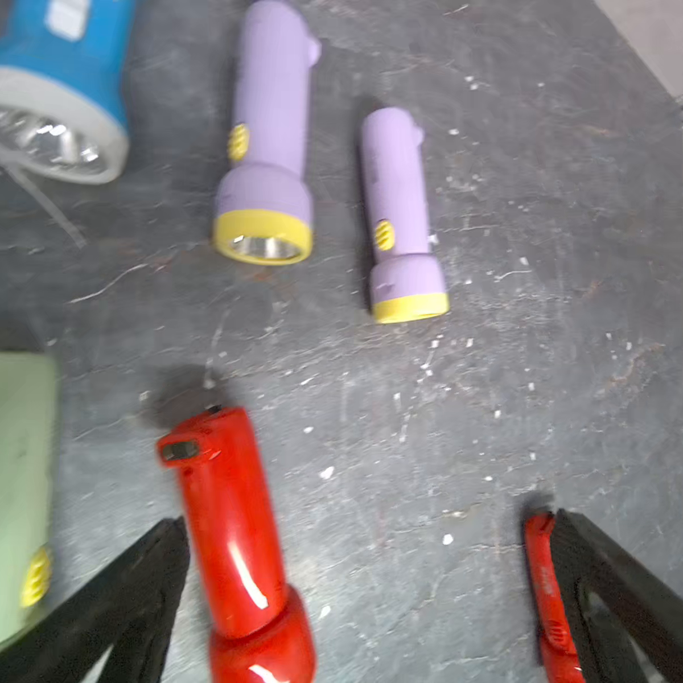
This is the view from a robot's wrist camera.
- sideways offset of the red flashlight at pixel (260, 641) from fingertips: 5 centimetres to the left.
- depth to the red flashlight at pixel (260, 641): 16 centimetres.
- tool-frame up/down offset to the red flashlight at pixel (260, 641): 10 centimetres down.
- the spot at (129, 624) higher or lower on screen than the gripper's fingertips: Lower.
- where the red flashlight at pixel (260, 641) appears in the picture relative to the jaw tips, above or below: Below.
